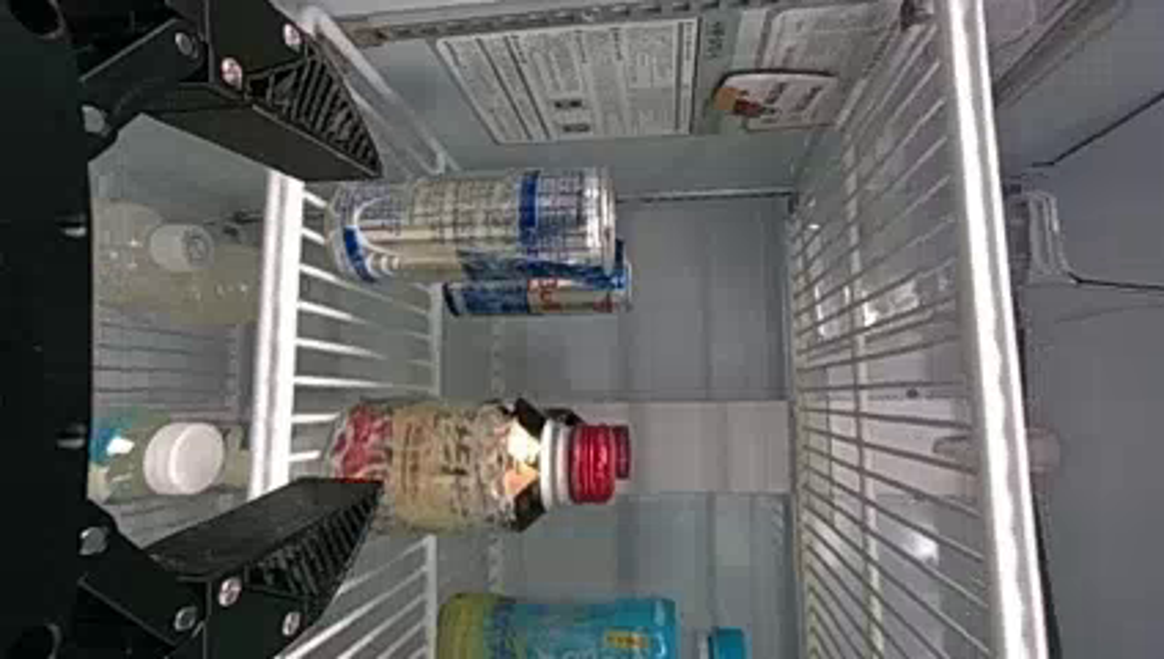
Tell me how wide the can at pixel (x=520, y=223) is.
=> Roughly 49 millimetres.
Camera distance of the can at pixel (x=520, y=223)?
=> Roughly 269 millimetres.
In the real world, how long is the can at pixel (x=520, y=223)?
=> Roughly 133 millimetres.
